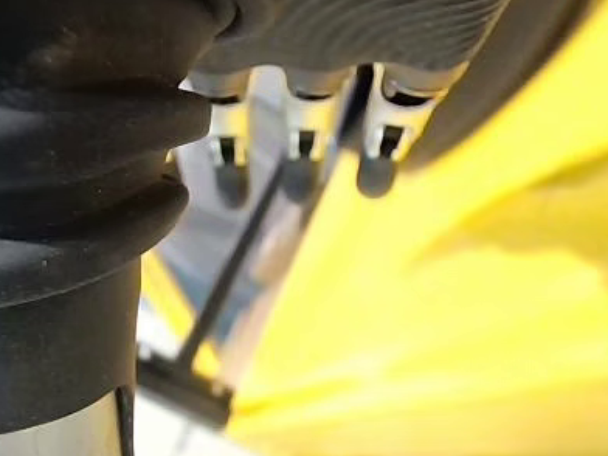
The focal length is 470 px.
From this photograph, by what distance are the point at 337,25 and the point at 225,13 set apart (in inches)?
1.24

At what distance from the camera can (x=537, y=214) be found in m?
0.19

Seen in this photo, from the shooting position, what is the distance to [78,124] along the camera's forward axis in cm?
4.9

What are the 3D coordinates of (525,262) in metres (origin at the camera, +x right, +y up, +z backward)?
(0.079, -0.013, -0.184)

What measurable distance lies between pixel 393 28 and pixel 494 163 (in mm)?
121

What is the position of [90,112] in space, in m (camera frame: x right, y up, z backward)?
(-0.023, 0.013, -0.050)

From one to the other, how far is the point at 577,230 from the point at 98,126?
0.17 metres

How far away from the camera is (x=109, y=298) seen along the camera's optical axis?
6.8cm

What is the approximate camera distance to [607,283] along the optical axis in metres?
0.16

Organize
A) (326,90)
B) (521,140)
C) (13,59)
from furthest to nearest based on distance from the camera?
(521,140)
(326,90)
(13,59)

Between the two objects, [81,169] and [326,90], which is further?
[326,90]

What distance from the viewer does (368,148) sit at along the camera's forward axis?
0.16 metres

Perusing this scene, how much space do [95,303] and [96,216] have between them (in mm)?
14

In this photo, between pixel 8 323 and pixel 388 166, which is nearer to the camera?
pixel 8 323

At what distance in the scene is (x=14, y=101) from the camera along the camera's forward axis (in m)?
0.05

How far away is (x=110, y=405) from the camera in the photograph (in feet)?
0.25

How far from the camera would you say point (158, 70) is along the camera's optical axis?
0.06 m

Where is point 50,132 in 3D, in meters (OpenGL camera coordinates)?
(-0.027, 0.010, -0.048)

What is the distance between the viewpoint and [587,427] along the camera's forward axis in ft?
0.58

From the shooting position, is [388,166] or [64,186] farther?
[388,166]

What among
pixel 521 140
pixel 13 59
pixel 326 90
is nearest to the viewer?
pixel 13 59

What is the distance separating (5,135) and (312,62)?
76 millimetres
